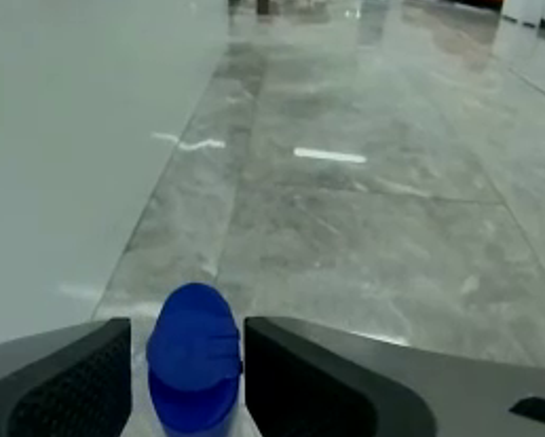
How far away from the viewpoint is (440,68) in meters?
0.957

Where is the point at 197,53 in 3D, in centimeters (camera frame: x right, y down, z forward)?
(-14.0, -33.4, 58.2)

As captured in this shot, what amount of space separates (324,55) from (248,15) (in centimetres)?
82.0

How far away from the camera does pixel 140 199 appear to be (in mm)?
386

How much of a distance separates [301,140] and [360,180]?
132 mm

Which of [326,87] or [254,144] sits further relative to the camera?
[326,87]

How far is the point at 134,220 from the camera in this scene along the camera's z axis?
0.373 meters

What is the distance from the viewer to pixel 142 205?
0.394 meters

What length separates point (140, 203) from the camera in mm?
388

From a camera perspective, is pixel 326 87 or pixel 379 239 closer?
pixel 379 239

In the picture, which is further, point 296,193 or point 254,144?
point 254,144

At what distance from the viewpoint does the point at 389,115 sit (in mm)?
662

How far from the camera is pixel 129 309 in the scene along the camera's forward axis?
0.987ft

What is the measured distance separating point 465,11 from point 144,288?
3517mm

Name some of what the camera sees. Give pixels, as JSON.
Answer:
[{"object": "blue-capped bottle", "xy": [195, 370]}]

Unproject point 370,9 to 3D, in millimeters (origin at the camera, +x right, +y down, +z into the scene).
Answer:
(732, -1360, 1923)

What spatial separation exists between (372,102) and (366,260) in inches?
18.03

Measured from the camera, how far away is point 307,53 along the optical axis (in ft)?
3.166
